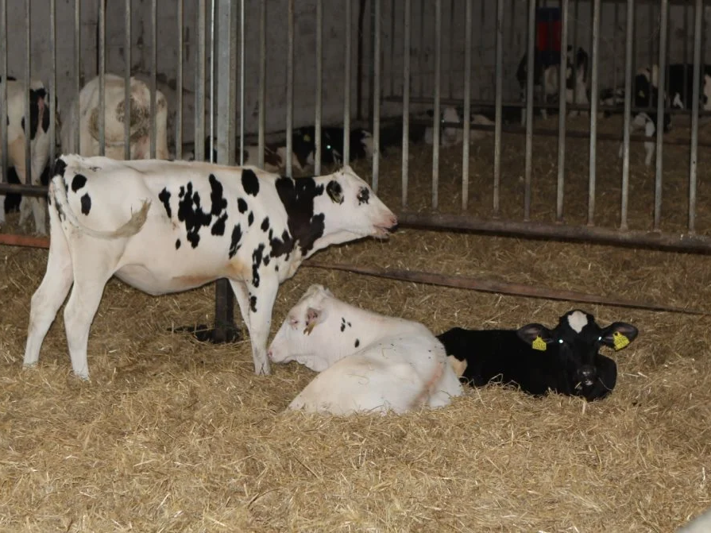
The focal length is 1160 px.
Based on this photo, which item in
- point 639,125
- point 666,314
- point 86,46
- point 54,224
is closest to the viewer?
point 54,224

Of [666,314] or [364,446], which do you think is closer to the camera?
[364,446]

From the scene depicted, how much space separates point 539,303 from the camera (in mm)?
7560

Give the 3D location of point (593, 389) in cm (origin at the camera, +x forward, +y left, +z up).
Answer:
(590, -121, -63)

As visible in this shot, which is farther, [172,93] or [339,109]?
[339,109]

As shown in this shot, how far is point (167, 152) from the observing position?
29.7ft

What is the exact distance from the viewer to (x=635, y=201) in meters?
10.5

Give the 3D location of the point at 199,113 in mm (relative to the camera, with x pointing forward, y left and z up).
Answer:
(7171, 958, 935)

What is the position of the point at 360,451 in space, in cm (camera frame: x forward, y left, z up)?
(475, -2, -76)

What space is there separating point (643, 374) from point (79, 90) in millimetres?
3872

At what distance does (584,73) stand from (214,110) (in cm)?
1168

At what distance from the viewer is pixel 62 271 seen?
6242 mm

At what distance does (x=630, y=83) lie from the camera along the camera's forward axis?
6.43 m

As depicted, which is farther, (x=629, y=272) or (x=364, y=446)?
(x=629, y=272)

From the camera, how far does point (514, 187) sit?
11156 mm

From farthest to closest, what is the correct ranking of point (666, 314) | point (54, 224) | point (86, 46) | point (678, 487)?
point (86, 46) → point (666, 314) → point (54, 224) → point (678, 487)

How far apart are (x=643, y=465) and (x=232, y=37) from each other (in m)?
3.73

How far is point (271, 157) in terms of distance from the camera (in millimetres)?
12116

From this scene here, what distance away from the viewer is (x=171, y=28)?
40.8ft

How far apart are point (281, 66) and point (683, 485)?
33.2 ft

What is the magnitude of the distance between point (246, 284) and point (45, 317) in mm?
1116

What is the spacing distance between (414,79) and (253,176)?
9.90 meters

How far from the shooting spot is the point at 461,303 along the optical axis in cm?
760
